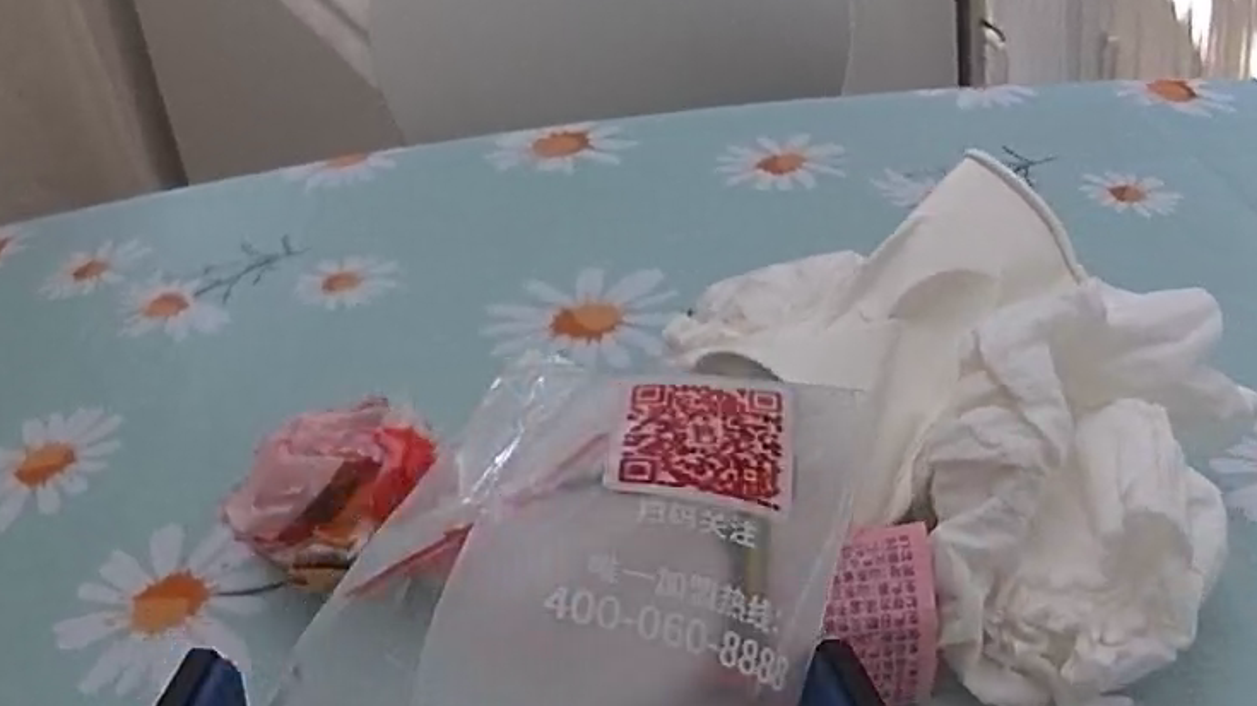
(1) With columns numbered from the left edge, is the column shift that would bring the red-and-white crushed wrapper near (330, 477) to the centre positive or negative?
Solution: positive
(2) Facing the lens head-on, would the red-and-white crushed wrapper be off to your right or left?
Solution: right
